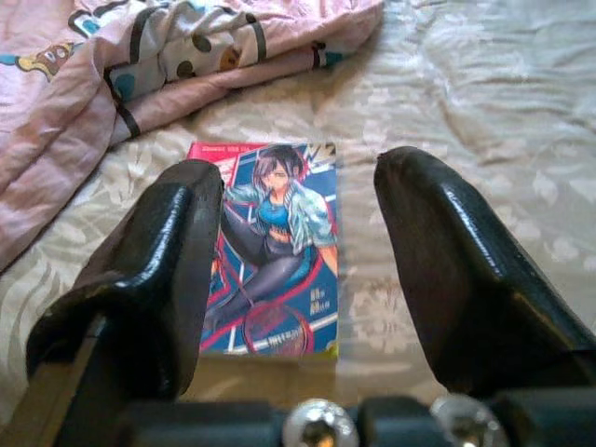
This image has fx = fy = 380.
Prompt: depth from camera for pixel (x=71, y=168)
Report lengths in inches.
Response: That's 13.4 in.

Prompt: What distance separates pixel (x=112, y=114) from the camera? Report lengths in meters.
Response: That's 0.370 m.

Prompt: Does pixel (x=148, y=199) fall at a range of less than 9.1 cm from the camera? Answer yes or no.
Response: yes

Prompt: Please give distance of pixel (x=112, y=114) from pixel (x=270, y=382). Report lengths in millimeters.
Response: Approximately 296 mm.

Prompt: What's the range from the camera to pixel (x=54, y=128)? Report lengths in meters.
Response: Maybe 0.332 m.

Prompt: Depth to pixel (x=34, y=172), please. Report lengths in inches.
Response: Approximately 12.7 in.

